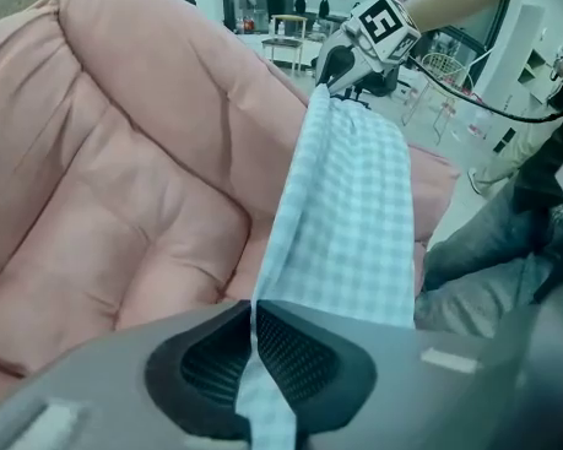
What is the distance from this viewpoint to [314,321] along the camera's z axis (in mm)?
82

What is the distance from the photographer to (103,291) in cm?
15.1

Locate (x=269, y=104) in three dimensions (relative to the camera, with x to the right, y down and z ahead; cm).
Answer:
(-1.2, -15.4, 20.9)

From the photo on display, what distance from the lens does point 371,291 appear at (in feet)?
0.57

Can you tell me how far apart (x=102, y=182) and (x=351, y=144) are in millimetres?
317

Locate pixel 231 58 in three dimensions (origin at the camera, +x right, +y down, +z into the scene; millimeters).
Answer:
(-56, -208, 173)

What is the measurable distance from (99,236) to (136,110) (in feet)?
0.54

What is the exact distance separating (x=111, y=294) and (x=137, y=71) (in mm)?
275

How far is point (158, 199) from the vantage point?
21.0 cm

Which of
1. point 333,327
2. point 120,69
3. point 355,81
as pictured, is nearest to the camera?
point 333,327

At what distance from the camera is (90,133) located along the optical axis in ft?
0.43

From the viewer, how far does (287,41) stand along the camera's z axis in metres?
1.49

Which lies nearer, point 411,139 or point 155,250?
point 155,250

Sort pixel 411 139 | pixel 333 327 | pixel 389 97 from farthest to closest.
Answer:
1. pixel 389 97
2. pixel 411 139
3. pixel 333 327

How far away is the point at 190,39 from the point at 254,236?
0.32m

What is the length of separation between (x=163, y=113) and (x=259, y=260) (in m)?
0.28

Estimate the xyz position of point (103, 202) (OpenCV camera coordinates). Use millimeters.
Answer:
(-206, -22, 157)

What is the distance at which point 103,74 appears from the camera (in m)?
0.12

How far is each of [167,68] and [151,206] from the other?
17.8 cm

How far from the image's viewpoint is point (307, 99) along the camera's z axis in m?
0.24

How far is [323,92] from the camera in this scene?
24.3 cm

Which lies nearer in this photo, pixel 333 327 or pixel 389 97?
pixel 333 327

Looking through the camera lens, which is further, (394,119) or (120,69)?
(394,119)
